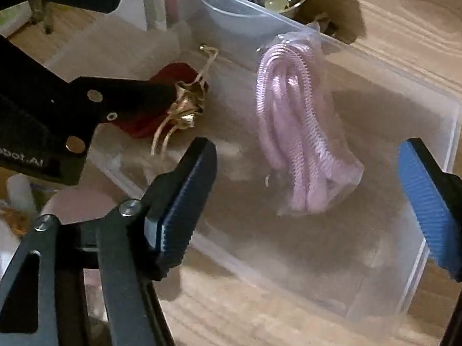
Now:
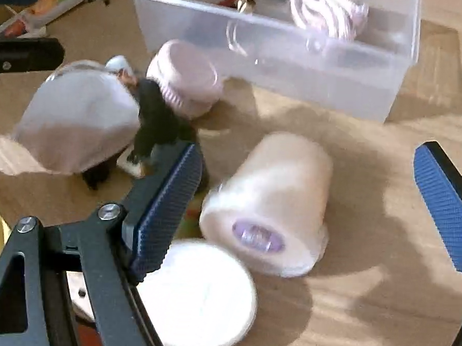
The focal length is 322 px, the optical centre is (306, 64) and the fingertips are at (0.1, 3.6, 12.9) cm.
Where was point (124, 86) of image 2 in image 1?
[13, 237]
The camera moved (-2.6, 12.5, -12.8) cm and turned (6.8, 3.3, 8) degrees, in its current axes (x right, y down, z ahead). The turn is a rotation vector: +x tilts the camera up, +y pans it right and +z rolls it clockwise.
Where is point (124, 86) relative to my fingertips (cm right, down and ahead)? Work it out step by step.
Same point in image 1: (13, 237)
Lens distortion: too large to triangulate
Depth by eye: about 21.6 cm
Right of the camera: about -13.8 cm
Down from the camera: about 1.7 cm
From the fingertips = (right, down, depth) - fingertips = (-13.8, 1.7, 21.6) - (0.1, 3.6, 12.9) = (-13.9, -1.9, 8.7) cm
Between the fingers? no
